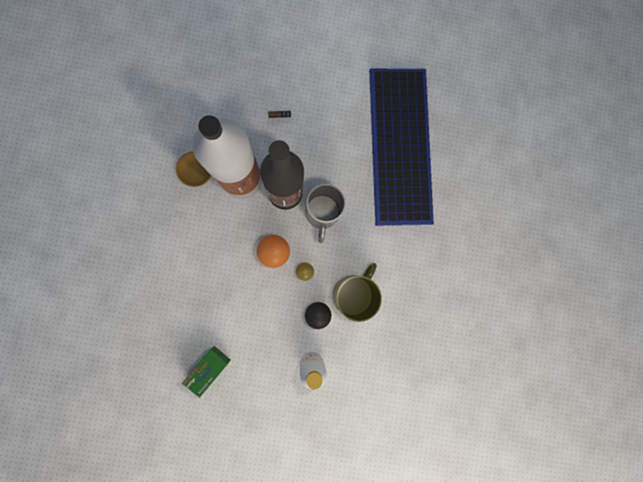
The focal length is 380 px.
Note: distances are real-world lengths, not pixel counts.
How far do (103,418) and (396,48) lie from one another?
3.367 feet

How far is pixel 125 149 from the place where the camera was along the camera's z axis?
820 millimetres

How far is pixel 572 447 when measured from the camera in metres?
0.84

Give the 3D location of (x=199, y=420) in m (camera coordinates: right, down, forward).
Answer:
(-0.254, 0.374, 0.789)

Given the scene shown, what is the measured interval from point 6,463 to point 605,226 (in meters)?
1.38

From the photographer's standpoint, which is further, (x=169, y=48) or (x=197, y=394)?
(x=169, y=48)

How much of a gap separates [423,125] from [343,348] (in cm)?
52.5

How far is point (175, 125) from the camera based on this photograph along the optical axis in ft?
2.73

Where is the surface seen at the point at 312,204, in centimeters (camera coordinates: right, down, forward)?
(-2.0, -8.0, 83.4)

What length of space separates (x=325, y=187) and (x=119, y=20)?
602mm

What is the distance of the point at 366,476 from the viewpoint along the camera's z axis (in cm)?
80.3

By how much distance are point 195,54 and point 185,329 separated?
1.989 feet

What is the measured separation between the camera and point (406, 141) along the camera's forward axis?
84.5cm

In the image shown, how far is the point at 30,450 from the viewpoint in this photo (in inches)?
30.05

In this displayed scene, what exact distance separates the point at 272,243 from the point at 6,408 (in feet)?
2.08

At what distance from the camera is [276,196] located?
688mm

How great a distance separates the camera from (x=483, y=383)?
2.735 ft

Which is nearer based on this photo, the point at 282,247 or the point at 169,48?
the point at 282,247

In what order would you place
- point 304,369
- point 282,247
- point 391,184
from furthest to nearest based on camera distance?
1. point 391,184
2. point 282,247
3. point 304,369

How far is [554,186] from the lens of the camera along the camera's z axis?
87.8 cm

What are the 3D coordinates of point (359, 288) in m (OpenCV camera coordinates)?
(0.083, 0.104, 0.827)

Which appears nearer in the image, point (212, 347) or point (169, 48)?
point (212, 347)

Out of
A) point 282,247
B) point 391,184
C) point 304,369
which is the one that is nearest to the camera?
point 304,369
